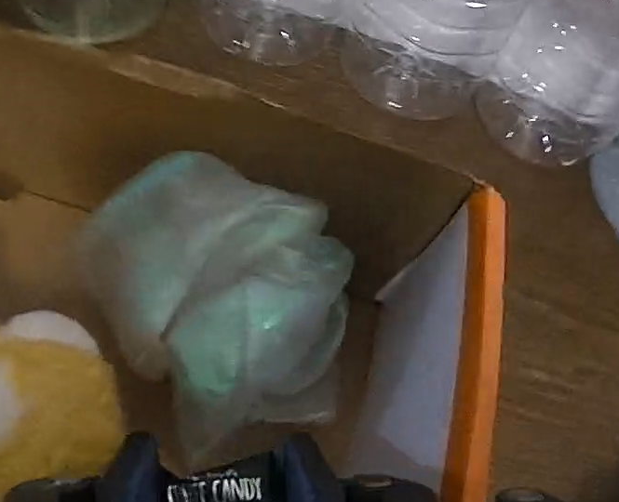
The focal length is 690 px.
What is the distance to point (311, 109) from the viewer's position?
0.905ft

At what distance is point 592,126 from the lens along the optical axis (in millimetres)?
287

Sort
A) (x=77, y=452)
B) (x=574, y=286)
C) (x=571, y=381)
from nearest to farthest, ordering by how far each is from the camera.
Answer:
1. (x=77, y=452)
2. (x=571, y=381)
3. (x=574, y=286)

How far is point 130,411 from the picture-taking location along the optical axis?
0.183m

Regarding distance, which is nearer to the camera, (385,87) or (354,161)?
(354,161)

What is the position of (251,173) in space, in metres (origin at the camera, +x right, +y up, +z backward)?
(-0.015, 0.021, -0.187)

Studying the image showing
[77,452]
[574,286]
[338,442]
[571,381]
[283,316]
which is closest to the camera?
[77,452]

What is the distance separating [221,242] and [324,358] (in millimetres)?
43

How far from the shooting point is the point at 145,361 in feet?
0.508

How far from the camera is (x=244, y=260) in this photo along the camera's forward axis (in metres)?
0.159

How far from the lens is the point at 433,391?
0.164 m

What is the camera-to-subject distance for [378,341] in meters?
0.210

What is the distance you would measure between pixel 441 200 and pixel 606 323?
0.117 m

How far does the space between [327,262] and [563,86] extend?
0.508 feet

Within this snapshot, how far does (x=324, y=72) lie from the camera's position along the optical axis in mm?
286

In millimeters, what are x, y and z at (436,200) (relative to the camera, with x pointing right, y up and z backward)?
(34, 14, -182)

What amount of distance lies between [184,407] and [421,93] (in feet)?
0.586

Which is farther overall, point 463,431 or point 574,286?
point 574,286

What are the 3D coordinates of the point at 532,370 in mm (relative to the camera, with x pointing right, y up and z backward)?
(80, -41, -234)

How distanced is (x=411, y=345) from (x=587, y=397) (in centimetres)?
9.2

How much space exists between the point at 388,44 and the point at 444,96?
3.4 centimetres

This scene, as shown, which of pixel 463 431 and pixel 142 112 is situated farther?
pixel 142 112

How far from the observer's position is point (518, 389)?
0.229m
